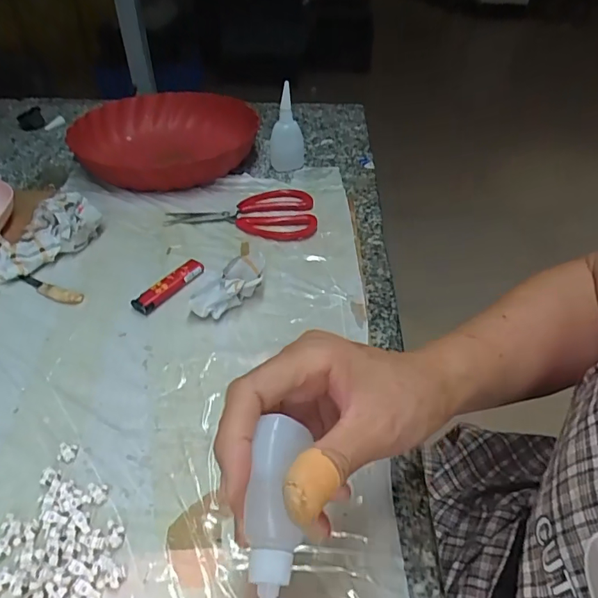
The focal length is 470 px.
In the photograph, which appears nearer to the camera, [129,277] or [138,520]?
[138,520]

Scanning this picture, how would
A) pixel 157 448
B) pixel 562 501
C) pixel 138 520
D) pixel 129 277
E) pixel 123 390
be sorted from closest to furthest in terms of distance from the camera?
pixel 562 501 → pixel 138 520 → pixel 157 448 → pixel 123 390 → pixel 129 277

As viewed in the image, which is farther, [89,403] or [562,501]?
[89,403]

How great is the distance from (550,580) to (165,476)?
0.740ft

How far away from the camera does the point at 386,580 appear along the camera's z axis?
0.887 feet

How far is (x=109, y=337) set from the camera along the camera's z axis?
40.6cm

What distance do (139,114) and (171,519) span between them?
0.615 meters

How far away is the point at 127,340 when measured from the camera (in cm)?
40.0

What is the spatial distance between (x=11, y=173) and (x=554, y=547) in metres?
0.731

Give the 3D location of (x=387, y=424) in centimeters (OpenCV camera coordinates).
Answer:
(3.9, 5.6, 21.1)

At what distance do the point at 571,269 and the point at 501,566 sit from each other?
0.225 m

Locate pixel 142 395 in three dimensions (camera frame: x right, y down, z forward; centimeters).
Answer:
(-11.9, 7.3, 36.2)

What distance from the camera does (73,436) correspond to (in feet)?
1.092

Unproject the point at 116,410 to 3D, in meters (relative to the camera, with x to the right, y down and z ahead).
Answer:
(-0.135, 0.082, 0.351)

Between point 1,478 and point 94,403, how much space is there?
0.238 feet

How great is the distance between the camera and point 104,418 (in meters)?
0.345

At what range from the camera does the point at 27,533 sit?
0.928ft

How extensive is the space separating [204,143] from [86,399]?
1.639 feet

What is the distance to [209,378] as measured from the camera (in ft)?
1.215

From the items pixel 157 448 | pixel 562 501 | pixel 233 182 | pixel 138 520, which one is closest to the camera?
pixel 562 501

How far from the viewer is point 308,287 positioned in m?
0.449

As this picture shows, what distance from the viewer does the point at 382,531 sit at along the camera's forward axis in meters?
0.289

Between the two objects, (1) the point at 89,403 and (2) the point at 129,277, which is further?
(2) the point at 129,277
